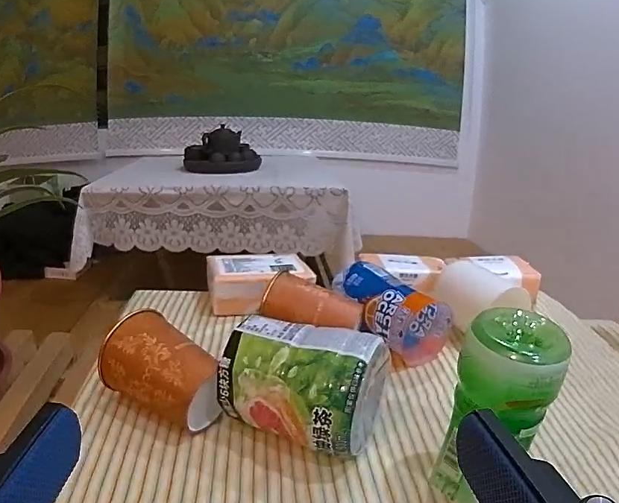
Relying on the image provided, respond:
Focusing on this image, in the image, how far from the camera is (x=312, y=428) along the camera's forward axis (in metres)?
0.263

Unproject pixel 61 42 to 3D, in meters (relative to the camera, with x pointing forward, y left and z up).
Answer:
(1.544, 1.001, 0.881)

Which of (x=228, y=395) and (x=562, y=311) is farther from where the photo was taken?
(x=562, y=311)

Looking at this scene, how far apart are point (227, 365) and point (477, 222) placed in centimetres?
183.0

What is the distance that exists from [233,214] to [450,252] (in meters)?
1.019

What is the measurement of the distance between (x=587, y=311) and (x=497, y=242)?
0.620 metres

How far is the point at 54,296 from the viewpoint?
1204 millimetres

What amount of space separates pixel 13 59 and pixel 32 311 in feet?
3.947

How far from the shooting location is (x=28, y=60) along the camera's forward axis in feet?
5.062

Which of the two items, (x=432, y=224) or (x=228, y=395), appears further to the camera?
(x=432, y=224)

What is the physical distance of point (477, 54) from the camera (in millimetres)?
1759

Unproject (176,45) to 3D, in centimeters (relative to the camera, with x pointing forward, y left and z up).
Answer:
(163.3, 51.3, 82.6)

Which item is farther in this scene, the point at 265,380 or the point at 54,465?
the point at 265,380

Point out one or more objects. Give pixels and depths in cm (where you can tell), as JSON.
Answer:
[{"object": "clear green-label bottle", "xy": [312, 387]}, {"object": "blue-orange bottle", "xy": [398, 312], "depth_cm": 40.7}]

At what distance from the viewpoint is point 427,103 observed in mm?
1814

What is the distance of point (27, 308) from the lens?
1.105m

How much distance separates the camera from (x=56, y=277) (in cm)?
129.2

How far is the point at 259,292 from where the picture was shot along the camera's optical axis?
491mm
